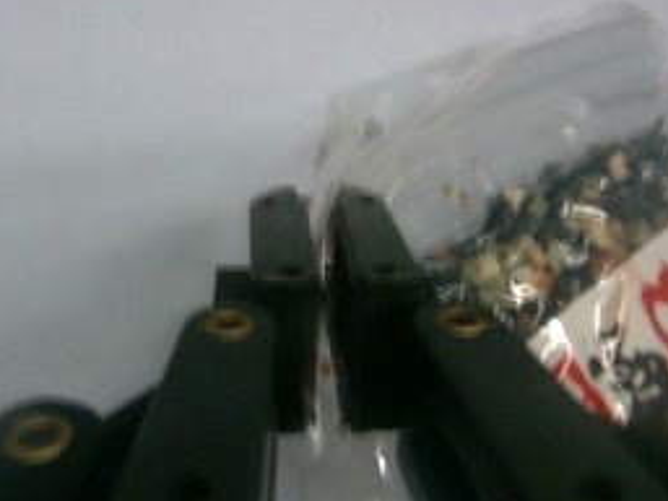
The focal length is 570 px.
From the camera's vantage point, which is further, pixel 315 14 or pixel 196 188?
pixel 315 14

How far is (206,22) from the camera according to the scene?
14.3cm

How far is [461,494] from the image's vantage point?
65 millimetres

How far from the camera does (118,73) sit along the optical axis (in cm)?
12.6

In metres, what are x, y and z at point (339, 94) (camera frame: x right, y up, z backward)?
(0.001, 0.041, -0.148)

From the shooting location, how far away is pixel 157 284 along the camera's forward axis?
108 mm

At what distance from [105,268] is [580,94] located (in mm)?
136

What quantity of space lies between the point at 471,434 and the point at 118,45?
0.386 feet

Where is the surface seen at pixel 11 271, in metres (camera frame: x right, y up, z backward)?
(-0.060, -0.004, -0.099)

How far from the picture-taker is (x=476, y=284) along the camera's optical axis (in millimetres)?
112

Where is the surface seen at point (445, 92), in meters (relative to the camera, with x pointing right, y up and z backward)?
(0.028, 0.040, -0.147)

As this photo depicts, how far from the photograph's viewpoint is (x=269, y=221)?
0.096 meters

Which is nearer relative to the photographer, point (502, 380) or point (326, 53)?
point (502, 380)

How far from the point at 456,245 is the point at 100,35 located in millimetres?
95

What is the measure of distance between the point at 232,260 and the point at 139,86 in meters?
0.048

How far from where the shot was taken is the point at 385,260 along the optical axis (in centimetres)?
8.3

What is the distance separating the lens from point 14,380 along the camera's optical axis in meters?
0.091

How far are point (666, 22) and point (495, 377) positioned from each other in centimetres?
22.2

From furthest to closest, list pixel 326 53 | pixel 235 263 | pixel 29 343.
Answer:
pixel 326 53 → pixel 235 263 → pixel 29 343

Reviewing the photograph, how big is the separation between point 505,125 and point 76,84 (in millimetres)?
102

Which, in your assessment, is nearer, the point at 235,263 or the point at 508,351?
the point at 508,351

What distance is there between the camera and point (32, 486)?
0.163 feet

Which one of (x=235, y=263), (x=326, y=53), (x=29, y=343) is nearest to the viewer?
(x=29, y=343)
